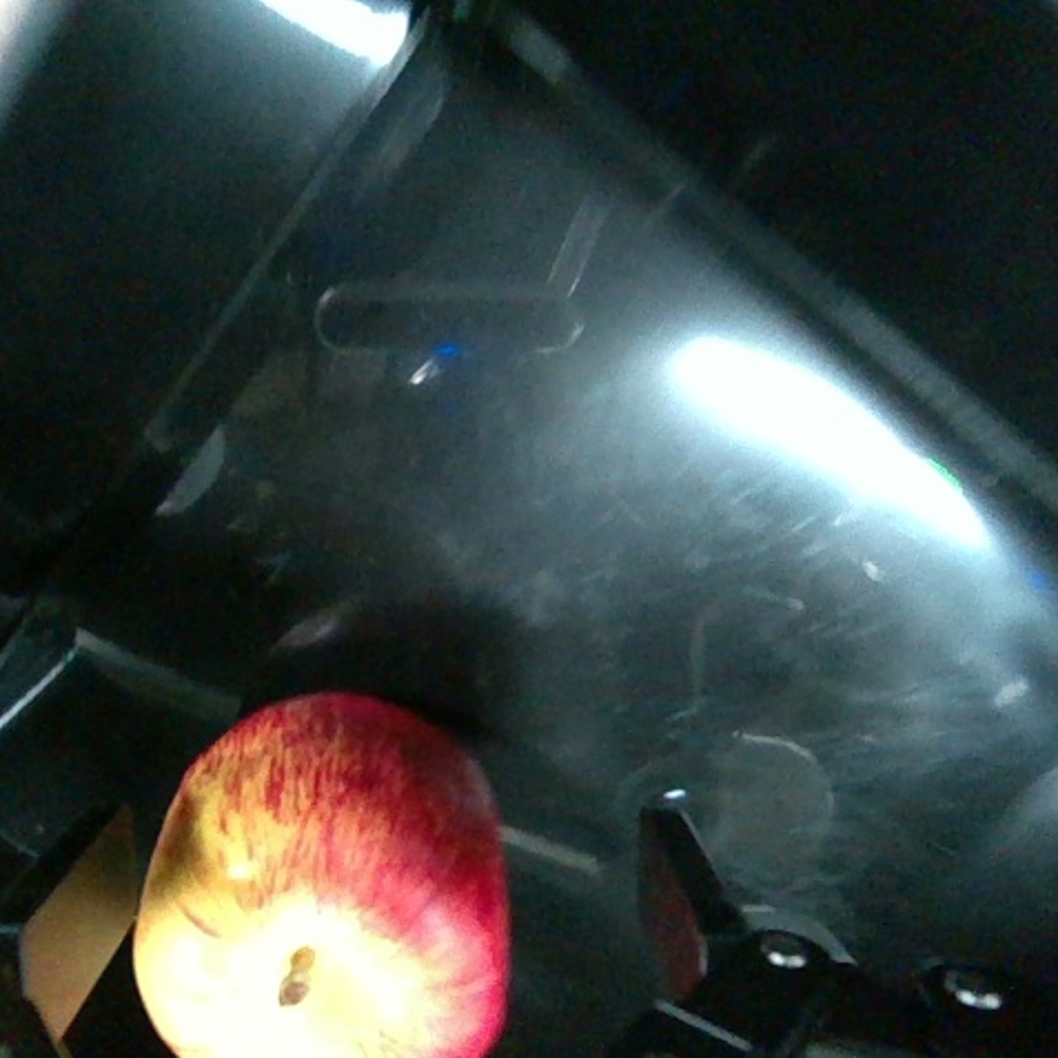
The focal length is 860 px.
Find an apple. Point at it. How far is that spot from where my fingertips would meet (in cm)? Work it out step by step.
Where the fingertips would meet: pixel (385, 860), depth ≈ 16.4 cm
Apple: pixel (322, 919), depth ≈ 12.8 cm
Forward = object depth − fingertip depth = 12.8 − 16.4 = -3.6 cm
Right of the fingertips ≈ -0.7 cm
Down from the fingertips ≈ -0.5 cm
Straight-line distance = √(forward² + right² + down²) = √((-3.6)² + (-0.7)² + (-0.5)²) = 3.7 cm
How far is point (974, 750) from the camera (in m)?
0.20
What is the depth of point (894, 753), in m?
0.20
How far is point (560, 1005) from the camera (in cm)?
21.6
